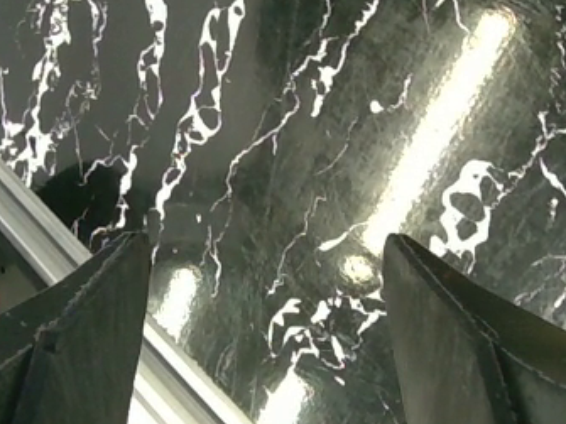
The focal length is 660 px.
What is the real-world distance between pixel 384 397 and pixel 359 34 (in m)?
0.18

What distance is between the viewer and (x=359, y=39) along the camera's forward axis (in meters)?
0.31

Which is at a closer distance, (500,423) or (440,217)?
(500,423)

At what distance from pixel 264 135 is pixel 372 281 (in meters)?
0.10

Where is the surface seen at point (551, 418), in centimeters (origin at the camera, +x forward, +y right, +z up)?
(6.3, 2.5, -1.9)

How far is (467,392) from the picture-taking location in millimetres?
88

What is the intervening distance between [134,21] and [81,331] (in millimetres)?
333

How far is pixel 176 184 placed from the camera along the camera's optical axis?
0.40 m

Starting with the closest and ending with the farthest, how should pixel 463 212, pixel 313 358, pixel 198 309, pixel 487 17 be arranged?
pixel 487 17
pixel 463 212
pixel 313 358
pixel 198 309

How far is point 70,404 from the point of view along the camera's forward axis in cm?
9.2

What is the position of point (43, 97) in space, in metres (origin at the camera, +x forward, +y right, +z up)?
(0.460, -0.170, 0.081)

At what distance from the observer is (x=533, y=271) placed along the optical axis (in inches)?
11.06

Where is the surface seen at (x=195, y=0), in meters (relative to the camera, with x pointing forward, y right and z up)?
(0.365, -0.050, 0.119)

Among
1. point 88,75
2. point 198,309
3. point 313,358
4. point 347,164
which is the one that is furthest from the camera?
point 88,75

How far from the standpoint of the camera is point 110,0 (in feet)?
1.33

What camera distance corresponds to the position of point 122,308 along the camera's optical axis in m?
0.12

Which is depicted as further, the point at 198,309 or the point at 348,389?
the point at 198,309

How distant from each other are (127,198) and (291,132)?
0.14 metres

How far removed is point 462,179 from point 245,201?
12.5 centimetres

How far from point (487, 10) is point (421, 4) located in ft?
0.10

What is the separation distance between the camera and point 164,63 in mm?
387

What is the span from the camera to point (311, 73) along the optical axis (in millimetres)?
328

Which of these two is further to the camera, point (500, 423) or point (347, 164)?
point (347, 164)
